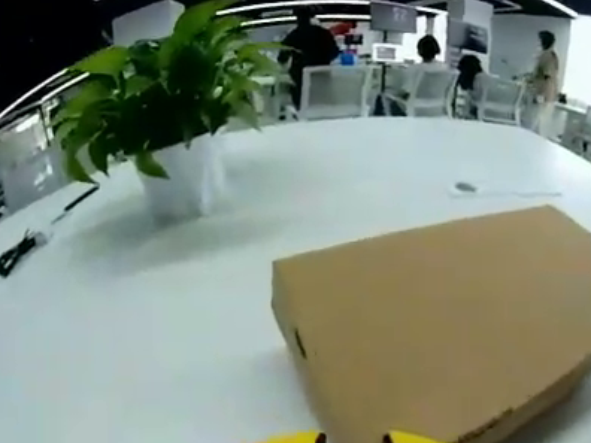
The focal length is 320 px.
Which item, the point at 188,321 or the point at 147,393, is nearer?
the point at 147,393

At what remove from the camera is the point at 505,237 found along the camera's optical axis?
215 mm

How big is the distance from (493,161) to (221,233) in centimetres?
61.7

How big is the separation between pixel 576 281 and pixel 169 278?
42.4 cm

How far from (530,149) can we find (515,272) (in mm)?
830

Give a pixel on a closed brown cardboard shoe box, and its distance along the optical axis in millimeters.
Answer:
(460, 321), 154 millimeters

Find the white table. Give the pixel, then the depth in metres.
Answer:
(87, 343), 0.290 metres

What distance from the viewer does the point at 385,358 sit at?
14.2 cm

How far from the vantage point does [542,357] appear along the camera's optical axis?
122 millimetres

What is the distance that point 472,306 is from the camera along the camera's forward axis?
162 millimetres

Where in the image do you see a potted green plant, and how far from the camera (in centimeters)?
(169, 106), 39.1 centimeters

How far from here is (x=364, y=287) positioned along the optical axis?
18.6 centimetres

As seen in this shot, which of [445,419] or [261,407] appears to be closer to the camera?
[445,419]

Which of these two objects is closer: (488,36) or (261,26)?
(488,36)

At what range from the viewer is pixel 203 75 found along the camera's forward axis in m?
0.40

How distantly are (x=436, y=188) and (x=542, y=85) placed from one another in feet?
11.13

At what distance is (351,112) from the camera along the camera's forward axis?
84.43 inches

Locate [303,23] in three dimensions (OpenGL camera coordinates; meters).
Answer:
(-0.020, 1.747, -2.368)

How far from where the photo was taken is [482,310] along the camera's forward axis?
157 mm

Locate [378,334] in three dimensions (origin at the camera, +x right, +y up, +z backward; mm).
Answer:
(43, -60, -155)
